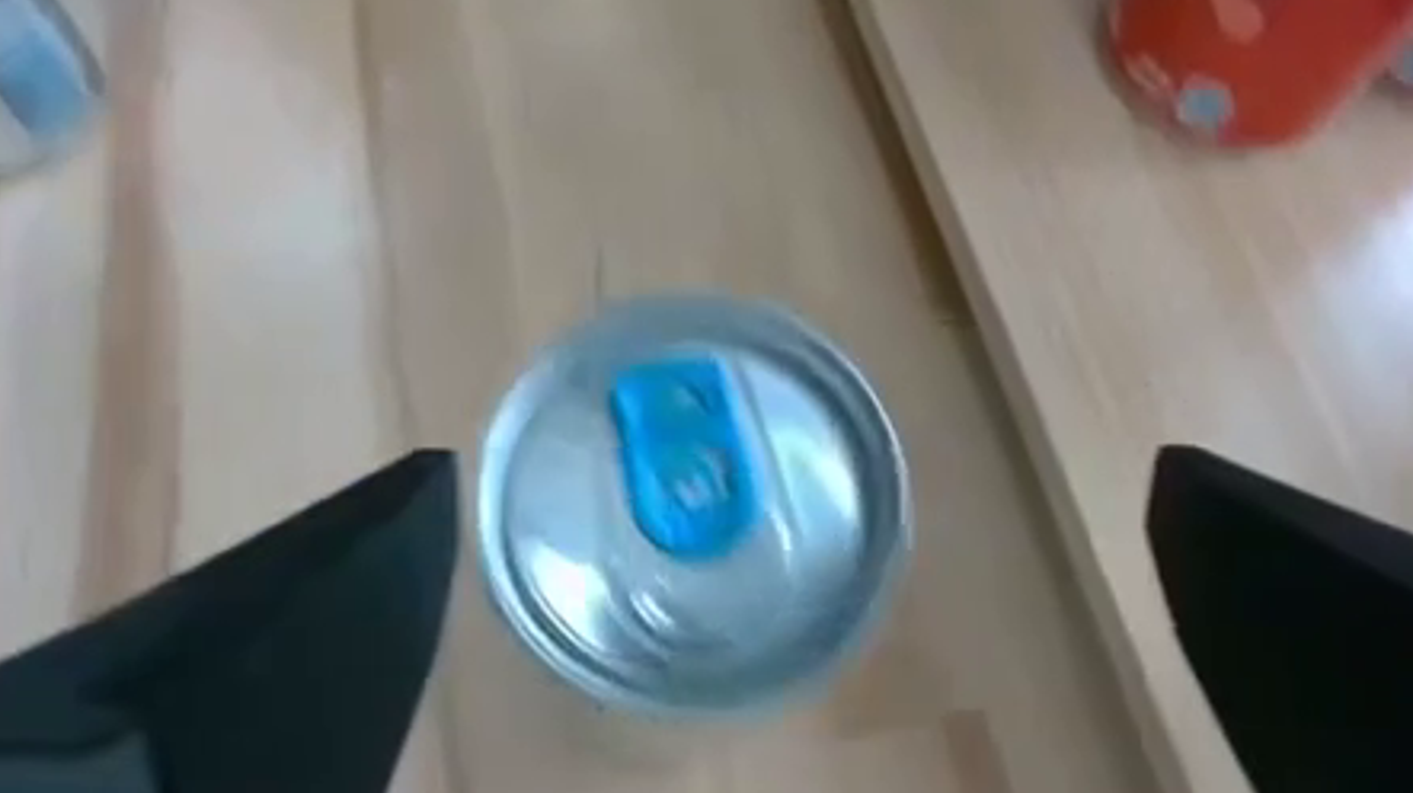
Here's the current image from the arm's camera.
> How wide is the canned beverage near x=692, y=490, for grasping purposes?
2.0 inches
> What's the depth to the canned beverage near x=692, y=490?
4.8 inches
